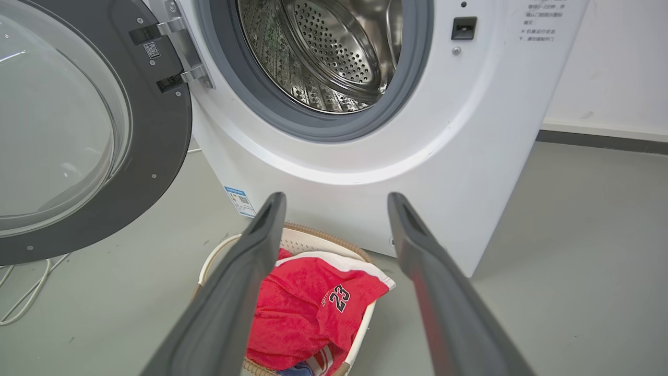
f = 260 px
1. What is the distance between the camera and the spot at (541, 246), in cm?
58.3
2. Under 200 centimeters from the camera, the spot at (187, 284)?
Yes
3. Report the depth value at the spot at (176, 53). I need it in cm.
40.4
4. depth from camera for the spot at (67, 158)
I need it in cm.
36.0
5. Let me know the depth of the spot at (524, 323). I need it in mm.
475
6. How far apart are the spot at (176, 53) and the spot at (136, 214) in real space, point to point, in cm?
29.3
